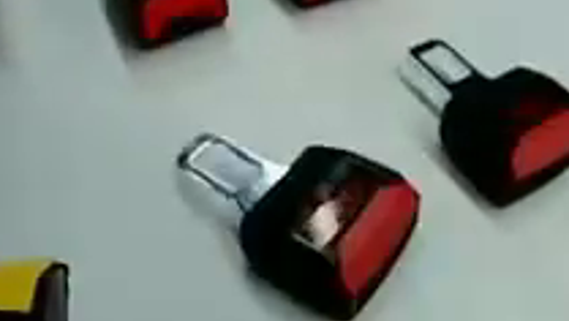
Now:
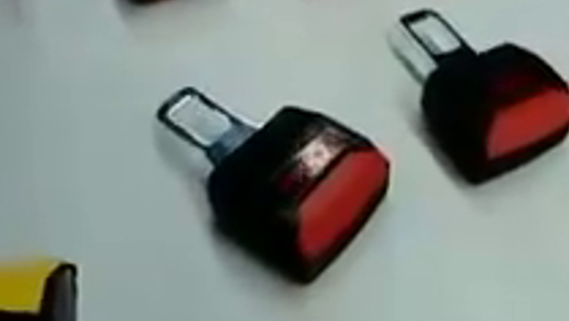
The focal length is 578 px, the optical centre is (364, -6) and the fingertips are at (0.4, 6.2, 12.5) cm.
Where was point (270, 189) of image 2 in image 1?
[307, 230]
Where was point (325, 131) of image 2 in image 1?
[354, 168]
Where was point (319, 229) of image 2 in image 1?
[359, 266]
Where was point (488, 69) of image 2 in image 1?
[503, 94]
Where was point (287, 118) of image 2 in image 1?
[313, 157]
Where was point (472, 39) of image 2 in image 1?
[482, 66]
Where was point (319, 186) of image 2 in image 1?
[355, 223]
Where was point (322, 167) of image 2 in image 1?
[356, 203]
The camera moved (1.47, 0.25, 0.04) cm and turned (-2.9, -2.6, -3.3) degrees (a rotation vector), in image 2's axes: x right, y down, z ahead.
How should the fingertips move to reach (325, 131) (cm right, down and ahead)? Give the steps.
In image 1: (354, 168)
Lens distortion: small
With the camera's turn undone = (354, 168) rotated by (2.9, 2.6, 3.3) degrees = (371, 136)
Parallax in x = 371 - 325 = 46 px
Pixels from centre = 371 - 364 = 7 px
Depth = (focal length × move right - pixels from centre × move ahead) / parallax = (578 × 1.47 - 7 × 0.04) / 46 = (849.66 - 0.28) / 46 = 849.38 / 46 = 18.5 cm
Right of the camera = (x - centre x) × depth / focal length = (325 - 364) × 18.5 / 578 = -1.2 cm
Down from the camera = (y - centre y) × depth / focal length = (131 - (-6)) × 18.5 / 578 = 4.4 cm
From the fingertips = (right, down, depth) - fingertips = (-1.2, 4.4, 18.5) - (0.4, 6.2, 12.5) = (-1.6, -1.8, 6.0) cm
Between the fingers? no
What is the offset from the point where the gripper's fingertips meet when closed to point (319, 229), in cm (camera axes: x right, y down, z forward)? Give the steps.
In image 1: (359, 266)
Lens distortion: large, but it has little effect on this depth
With the camera's turn undone = (359, 266) rotated by (2.9, 2.6, 3.3) degrees = (371, 231)
Parallax in x = 371 - 319 = 52 px
Pixels from centre = 371 - 364 = 7 px
Depth = (focal length × move right - pixels from centre × move ahead) / parallax = (578 × 1.47 - 7 × 0.04) / 52 = (849.66 - 0.28) / 52 = 849.38 / 52 = 16.3 cm
Right of the camera ≈ -1.3 cm
Down from the camera ≈ 7.1 cm
From the fingertips = (right, down, depth) - fingertips = (-1.3, 7.1, 16.3) - (0.4, 6.2, 12.5) = (-1.7, 0.9, 3.8) cm
Between the fingers? no
